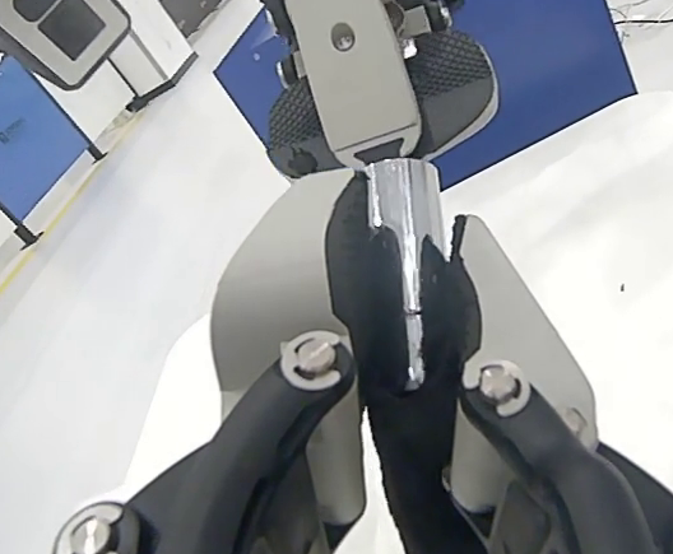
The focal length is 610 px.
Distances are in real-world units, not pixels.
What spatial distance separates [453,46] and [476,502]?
4.23 inches

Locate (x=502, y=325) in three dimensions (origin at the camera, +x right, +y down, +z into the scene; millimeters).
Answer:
(27, 8, 99)

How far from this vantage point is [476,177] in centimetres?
62.4

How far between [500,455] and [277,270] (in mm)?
46

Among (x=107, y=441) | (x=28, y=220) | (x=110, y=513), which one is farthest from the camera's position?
(x=28, y=220)

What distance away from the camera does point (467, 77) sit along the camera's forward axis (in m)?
0.143

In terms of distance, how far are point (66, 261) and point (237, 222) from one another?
1475mm

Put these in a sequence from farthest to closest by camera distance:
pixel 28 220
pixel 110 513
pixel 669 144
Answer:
pixel 28 220, pixel 669 144, pixel 110 513

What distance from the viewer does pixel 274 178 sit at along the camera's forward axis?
282.2 centimetres

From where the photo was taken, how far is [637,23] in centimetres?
204.3

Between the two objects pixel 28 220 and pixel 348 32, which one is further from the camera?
pixel 28 220

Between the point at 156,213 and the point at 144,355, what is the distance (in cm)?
141.9

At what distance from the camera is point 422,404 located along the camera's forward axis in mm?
111

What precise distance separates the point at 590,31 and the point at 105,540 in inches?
26.00

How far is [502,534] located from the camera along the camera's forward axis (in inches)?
3.42

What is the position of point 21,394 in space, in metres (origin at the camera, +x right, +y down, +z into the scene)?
(-1.209, 0.447, 2.503)

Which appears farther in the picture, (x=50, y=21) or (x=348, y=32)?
(x=50, y=21)

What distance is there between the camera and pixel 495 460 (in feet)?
0.277

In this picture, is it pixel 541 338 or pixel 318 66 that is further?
pixel 318 66

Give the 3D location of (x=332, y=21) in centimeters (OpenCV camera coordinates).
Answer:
(-0.1, -5.5, 12.8)

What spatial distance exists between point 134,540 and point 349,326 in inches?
1.77

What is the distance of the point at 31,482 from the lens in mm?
1939

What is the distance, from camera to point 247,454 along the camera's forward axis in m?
0.081
